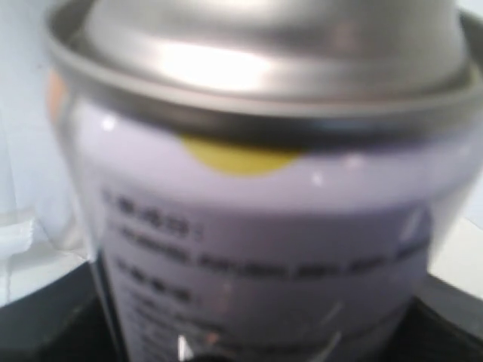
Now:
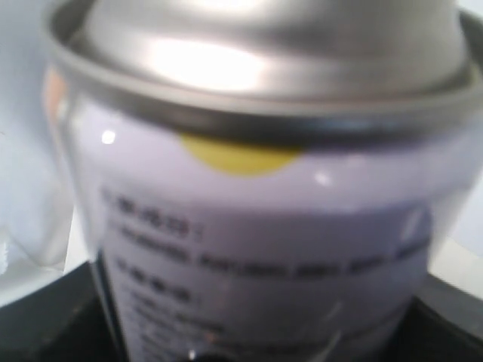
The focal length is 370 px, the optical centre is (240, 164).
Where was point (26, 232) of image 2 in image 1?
[50, 215]
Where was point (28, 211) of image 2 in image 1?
[55, 195]
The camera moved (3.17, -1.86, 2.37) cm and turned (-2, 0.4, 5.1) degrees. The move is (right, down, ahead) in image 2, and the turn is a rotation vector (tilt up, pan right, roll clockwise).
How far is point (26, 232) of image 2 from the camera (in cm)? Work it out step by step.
Match in image 1: (50, 215)
Lens distortion: small
Without the rotation = (50, 215) rotated by (2, -0.4, -5.1) degrees = (52, 219)
Parallax in x = 52 - 26 = 26 px
Pixels from centre = 52 - 240 = -188 px
Depth = (focal length * move right - pixels from centre * move ahead) / parallax = (370 * 3.17 - (-188) * 2.37) / 26 = (1172.9 - (-445.56)) / 26 = 1618.46 / 26 = 62.2 cm
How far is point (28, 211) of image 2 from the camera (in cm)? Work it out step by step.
Match in image 1: (55, 195)
Lens distortion: small
Without the rotation = (55, 195) rotated by (2, -0.4, -5.1) degrees = (55, 199)
Parallax in x = 55 - 28 = 27 px
Pixels from centre = 55 - 240 = -185 px
Depth = (focal length * move right - pixels from centre * move ahead) / parallax = (370 * 3.17 - (-185) * 2.37) / 27 = (1172.9 - (-438.45)) / 27 = 1611.35 / 27 = 59.7 cm
